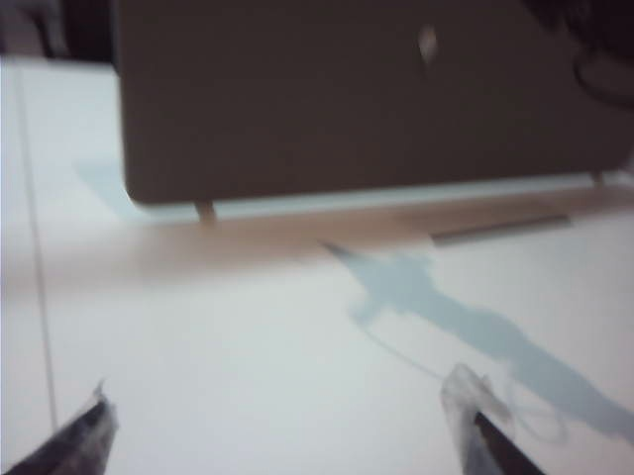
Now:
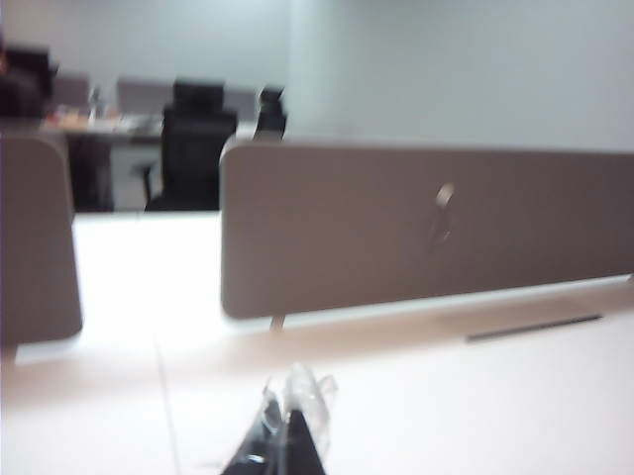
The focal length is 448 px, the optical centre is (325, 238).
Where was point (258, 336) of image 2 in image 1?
[178, 228]
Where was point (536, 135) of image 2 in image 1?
hidden
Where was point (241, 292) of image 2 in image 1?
[151, 167]
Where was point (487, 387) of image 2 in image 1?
[463, 291]
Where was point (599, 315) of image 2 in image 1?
[570, 214]
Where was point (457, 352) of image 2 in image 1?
[425, 251]
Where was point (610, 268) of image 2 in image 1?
[581, 165]
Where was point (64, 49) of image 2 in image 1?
out of view
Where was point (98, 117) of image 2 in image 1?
out of view
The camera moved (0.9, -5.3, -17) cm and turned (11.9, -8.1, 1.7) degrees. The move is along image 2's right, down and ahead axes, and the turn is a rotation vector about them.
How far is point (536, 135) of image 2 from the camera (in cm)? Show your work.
Match in image 1: hidden, so can't triangulate
Depth ≈ 159.7 cm
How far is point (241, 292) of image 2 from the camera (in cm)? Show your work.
Match in image 1: (151, 167)
Lens distortion: small
Corrected for the turn = (151, 167) rotated by (-11.9, 8.1, -1.7) degrees = (221, 266)
Parallax in y = 266 - 292 = -26 px
Pixels from centre = 266 - 238 = 28 px
Depth = (focal length × move down - pixels from centre × move ahead) / parallax = (448 × (-5.3) - 28 × (-17)) / (-26) = (-2374.4 - (-476)) / (-26) = -1898.4 / (-26) = 73.0 cm
